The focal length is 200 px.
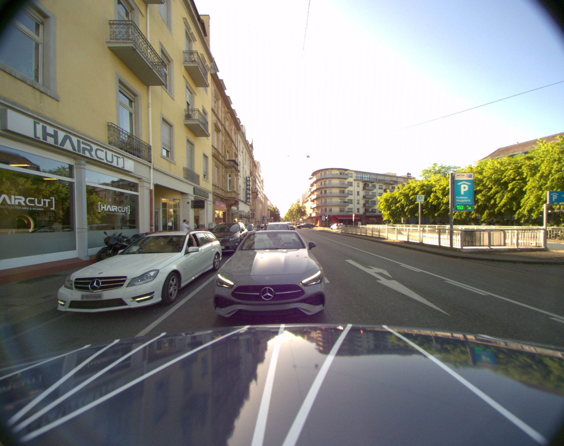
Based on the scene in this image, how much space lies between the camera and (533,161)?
1578 centimetres

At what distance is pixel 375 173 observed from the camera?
67464 millimetres

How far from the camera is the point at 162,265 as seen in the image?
13.6 feet

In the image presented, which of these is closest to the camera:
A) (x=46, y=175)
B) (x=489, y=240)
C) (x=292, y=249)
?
(x=292, y=249)

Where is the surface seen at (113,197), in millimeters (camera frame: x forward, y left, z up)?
(11129, 9537, 1529)

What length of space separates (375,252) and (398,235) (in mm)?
4998

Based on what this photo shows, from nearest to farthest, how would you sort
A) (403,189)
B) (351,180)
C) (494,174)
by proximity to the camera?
(494,174) → (403,189) → (351,180)

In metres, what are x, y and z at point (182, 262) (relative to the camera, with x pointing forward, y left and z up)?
(4.73, 2.41, -0.88)

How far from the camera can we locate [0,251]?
488 centimetres

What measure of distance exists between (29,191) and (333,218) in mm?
58920

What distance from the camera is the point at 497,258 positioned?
854 centimetres

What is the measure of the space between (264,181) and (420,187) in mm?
57132

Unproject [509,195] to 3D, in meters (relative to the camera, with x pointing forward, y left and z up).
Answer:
(16.75, -19.12, 2.51)

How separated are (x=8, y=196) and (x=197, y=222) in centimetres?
1318

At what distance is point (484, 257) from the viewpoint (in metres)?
8.85

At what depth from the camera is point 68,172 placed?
21.3ft

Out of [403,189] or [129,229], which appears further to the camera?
[403,189]

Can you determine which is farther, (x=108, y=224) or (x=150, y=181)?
(x=108, y=224)

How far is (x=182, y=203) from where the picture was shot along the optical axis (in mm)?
14299

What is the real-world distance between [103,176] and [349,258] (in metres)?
10.6

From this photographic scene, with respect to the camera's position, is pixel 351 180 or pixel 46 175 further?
pixel 351 180

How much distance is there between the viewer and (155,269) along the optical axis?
3935mm

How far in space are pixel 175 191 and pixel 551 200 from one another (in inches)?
785
